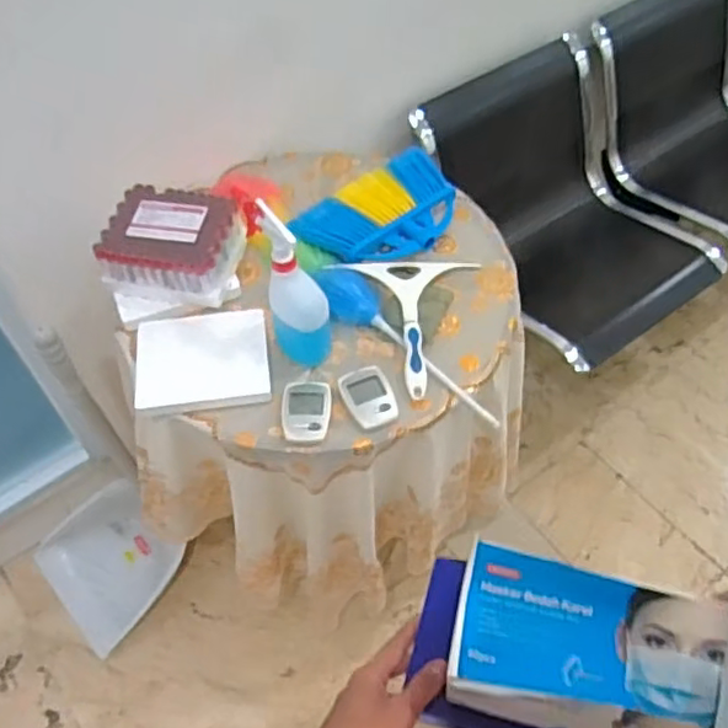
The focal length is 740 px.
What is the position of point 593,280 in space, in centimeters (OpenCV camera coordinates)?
(52.7, -19.1, 169.2)

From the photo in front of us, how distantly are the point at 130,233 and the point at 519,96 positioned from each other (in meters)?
0.891

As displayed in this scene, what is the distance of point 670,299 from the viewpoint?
4.944 feet

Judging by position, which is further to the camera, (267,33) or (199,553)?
(199,553)

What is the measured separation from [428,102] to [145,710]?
1.279 m

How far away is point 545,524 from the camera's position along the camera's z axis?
158.6 cm

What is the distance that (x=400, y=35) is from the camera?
1.335m

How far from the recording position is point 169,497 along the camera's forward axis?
1153 mm

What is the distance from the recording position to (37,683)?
1449 millimetres

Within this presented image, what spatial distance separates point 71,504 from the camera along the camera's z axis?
1650mm

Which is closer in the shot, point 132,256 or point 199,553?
point 132,256

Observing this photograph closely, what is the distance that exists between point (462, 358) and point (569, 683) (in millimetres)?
544

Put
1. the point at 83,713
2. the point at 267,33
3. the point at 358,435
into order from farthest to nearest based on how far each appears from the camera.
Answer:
1. the point at 83,713
2. the point at 267,33
3. the point at 358,435

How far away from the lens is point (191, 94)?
1.265 meters

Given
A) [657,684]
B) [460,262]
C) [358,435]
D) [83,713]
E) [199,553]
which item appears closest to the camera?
[657,684]

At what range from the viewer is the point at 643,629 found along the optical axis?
1.655ft

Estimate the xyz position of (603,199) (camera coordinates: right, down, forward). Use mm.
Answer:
(536, -368, 1648)

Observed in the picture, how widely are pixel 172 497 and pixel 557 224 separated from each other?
3.419 ft

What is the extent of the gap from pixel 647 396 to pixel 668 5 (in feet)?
2.911

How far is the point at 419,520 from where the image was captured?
3.663 ft

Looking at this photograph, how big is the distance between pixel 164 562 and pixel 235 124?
0.892 meters

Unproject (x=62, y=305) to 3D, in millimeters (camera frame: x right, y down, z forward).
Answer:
(-505, -98, 1231)
